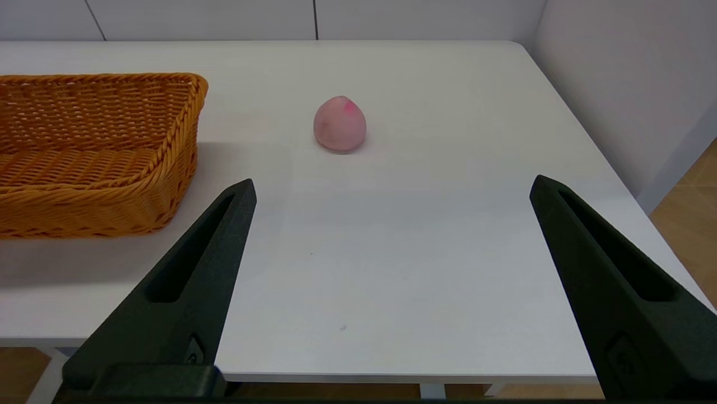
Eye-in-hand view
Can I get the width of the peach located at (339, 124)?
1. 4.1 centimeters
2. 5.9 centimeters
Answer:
2
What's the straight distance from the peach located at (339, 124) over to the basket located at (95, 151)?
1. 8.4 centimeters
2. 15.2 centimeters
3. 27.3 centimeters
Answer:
3
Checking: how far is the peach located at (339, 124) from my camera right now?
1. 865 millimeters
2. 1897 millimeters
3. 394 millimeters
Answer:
3
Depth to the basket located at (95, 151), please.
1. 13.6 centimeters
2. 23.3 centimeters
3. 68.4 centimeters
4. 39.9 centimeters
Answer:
4
